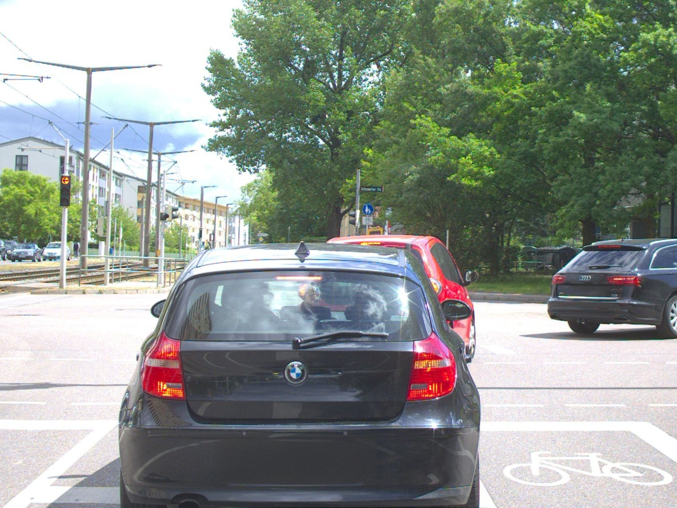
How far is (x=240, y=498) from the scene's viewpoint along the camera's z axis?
6.18 meters

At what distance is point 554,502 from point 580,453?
6.04 feet

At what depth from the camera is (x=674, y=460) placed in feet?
31.6

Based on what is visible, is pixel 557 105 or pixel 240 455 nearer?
pixel 240 455

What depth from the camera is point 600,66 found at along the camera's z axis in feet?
142

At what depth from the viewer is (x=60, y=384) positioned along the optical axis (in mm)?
13952

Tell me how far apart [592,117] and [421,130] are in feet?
63.5

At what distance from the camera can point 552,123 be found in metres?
48.9

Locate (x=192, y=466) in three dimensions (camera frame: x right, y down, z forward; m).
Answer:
(-0.62, 0.90, 6.19)

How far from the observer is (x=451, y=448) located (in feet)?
20.3

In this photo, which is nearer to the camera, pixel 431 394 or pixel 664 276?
pixel 431 394

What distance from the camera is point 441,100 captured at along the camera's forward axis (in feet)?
190

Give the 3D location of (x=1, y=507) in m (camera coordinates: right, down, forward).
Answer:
(-1.82, 1.36, 7.87)

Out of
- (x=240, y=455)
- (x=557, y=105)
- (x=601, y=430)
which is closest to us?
(x=240, y=455)

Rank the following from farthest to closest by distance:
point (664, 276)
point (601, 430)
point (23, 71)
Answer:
point (23, 71), point (664, 276), point (601, 430)

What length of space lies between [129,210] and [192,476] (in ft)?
137

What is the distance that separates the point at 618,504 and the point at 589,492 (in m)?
0.32

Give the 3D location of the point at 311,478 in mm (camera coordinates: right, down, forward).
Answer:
(-118, 966, 6298)

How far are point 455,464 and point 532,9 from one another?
49.2m

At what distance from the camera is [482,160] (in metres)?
49.4

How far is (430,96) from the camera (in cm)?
5736

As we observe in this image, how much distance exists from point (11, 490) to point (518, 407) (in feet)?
17.3

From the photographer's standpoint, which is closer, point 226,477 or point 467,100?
point 226,477
